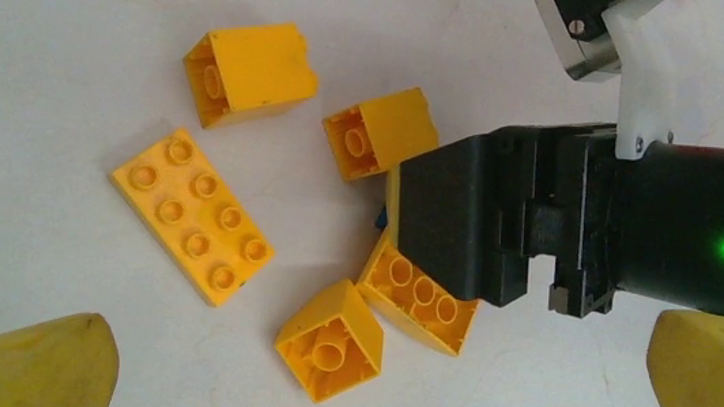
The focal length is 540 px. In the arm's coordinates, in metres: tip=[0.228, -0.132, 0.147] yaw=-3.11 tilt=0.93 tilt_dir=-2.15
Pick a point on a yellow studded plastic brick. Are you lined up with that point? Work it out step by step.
Yellow studded plastic brick: at (170, 183)
Spot straight below the gripper: (160, 315)
Offset right in the image ≈ -0.004 m
Offset up in the image ≈ 0.047 m
Image right, in the arm's axes = (cos(yaw), sin(yaw)) = (cos(-3.11), sin(-3.11)) = (-1.000, -0.032)
Image up, in the arm's axes = (-sin(yaw), cos(yaw)) = (0.032, -1.000)
Move = offset right · image right + offset up · image up = -0.004 · (-1.000, -0.032) + 0.047 · (0.032, -1.000) = (0.006, -0.047) m
New position = tip + move = (0.228, -0.132) + (0.006, -0.047) = (0.234, -0.179) m
Length of the move = √(0.006² + (-0.047)²) = 0.047 m
Lined up (within 0.02 m)? 0.047 ≥ 0.02, so no
